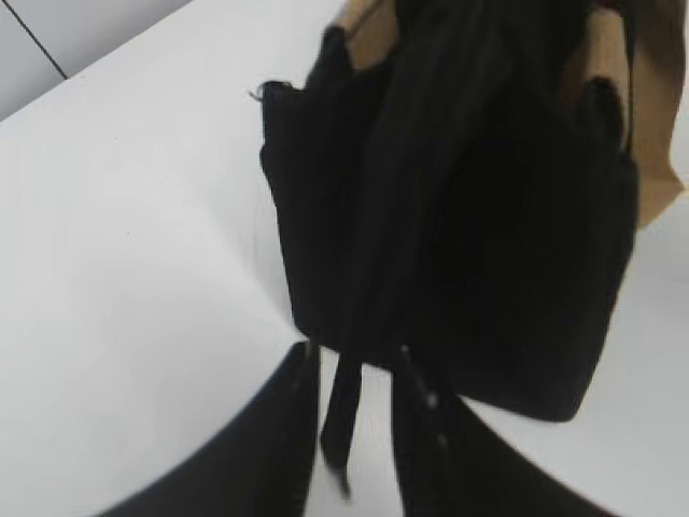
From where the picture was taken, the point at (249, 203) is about 31.5 centimeters away.
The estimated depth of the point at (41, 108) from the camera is 36.5 centimeters.
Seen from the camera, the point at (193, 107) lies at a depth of 35.6 centimeters.
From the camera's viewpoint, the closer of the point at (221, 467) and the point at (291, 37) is the point at (221, 467).
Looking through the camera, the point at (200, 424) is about 25.6 centimeters away.
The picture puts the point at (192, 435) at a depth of 25.4 centimeters.
